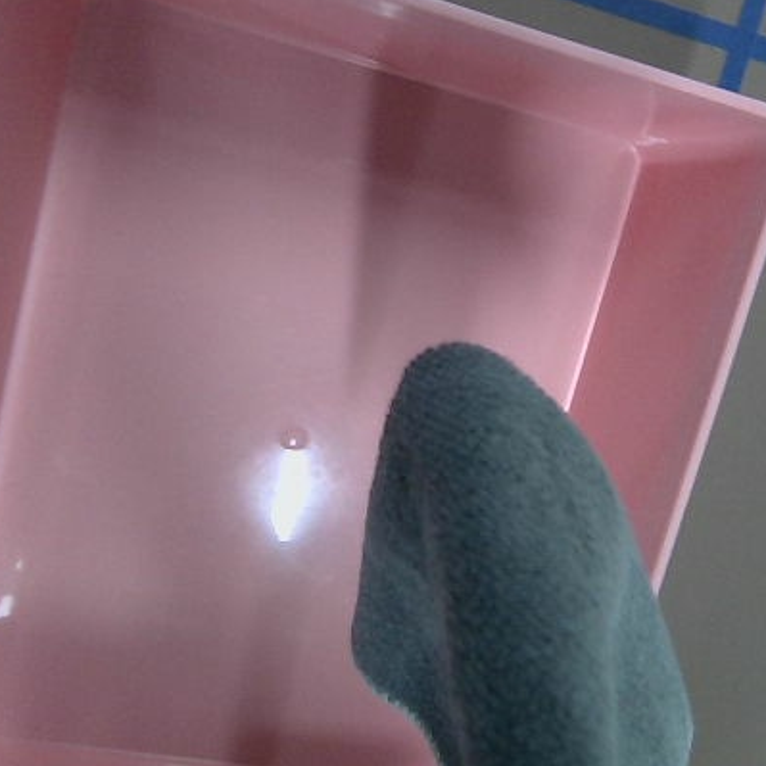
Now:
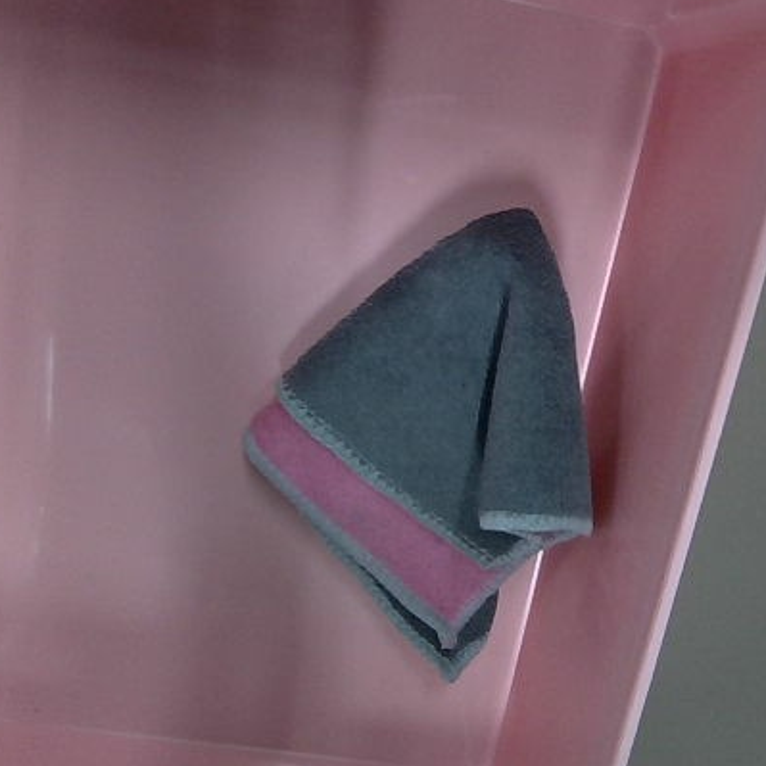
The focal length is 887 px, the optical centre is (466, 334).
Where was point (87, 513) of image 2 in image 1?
[108, 540]
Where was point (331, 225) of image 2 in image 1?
[355, 289]
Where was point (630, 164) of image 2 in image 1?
[609, 251]
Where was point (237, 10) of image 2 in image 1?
[291, 102]
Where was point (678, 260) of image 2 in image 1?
[656, 333]
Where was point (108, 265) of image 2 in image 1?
[154, 314]
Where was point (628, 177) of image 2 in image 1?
[607, 262]
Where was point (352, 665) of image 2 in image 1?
[340, 688]
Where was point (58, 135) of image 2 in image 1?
[122, 197]
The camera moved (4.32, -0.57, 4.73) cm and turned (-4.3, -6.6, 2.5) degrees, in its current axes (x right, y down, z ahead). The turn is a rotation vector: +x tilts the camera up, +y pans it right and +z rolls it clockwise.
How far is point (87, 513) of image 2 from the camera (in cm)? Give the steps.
Same point in image 1: (108, 540)
Lens distortion: small
Corrected for the turn = (108, 540) rotated by (4.3, 6.6, -2.5) degrees = (234, 477)
Shift in x = 234 − 87 = 147 px
Pixels from centre = 234 − 466 = -232 px
Depth = (focal length × move right − pixels from centre × move ahead) ÷ shift = (887 × 4.32 − (-232) × 4.73) ÷ 147 = (3831.84 − (-1097.36)) ÷ 147 = 4929.2 ÷ 147 = 33.5 cm
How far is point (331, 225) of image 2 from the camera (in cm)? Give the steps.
Same point in image 1: (355, 289)
Lens distortion: small
Corrected for the turn = (355, 289) rotated by (4.3, 6.6, -2.5) degrees = (454, 225)
Shift in x = 454 − 331 = 123 px
Pixels from centre = 454 − 466 = -12 px
Depth = (focal length × move right − pixels from centre × move ahead) ÷ shift = (887 × 4.32 − (-12) × 4.73) ÷ 123 = (3831.84 − (-56.76)) ÷ 123 = 3888.6 ÷ 123 = 31.6 cm
